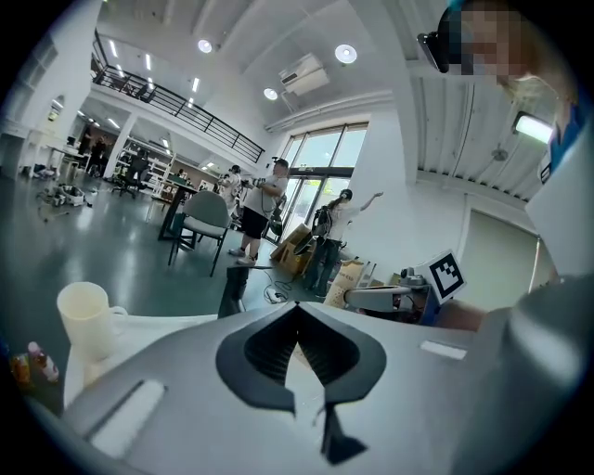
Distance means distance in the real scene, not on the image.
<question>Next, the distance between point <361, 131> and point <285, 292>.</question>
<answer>approx. 15.1 ft</answer>
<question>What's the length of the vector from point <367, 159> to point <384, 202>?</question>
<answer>approx. 3.8 ft</answer>
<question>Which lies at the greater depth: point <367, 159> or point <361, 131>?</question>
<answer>point <361, 131></answer>
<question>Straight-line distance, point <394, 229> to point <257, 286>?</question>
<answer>approx. 7.8 ft</answer>
